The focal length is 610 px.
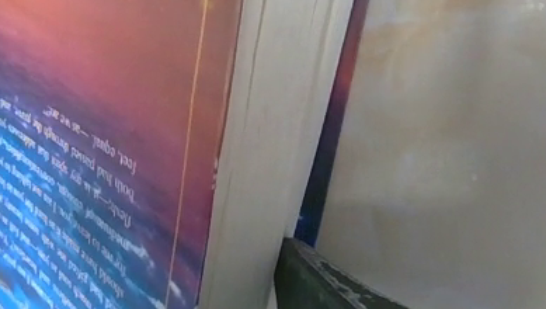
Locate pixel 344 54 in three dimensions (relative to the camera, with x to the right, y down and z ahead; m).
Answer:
(0.014, -0.021, 0.135)

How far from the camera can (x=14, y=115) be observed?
0.507 feet

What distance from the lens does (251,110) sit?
11.3 centimetres

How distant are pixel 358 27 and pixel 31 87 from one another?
0.264 ft

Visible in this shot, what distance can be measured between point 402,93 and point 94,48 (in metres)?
0.065

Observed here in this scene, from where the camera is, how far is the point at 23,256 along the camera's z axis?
163mm

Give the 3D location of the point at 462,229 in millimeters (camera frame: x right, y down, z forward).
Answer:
(37, 15, 130)

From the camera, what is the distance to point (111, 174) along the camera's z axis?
0.439 ft

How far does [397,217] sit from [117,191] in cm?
6.1

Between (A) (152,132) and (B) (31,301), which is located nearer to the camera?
(A) (152,132)

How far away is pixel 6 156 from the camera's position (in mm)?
161

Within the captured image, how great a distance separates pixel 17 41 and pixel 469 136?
108mm

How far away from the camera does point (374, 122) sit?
135 millimetres

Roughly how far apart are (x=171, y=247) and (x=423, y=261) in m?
0.053

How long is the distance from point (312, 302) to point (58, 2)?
0.286 feet

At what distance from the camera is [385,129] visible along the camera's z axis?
13.4 centimetres

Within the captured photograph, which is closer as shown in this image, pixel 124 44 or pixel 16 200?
pixel 124 44

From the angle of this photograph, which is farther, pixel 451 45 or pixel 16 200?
pixel 16 200

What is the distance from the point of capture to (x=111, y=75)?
0.419 feet

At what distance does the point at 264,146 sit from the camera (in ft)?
0.395

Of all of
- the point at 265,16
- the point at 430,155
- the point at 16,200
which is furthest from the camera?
the point at 16,200

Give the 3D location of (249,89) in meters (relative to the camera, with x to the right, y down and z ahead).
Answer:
(-0.005, -0.012, 0.110)

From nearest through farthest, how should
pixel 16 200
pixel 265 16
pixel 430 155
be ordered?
pixel 265 16 → pixel 430 155 → pixel 16 200
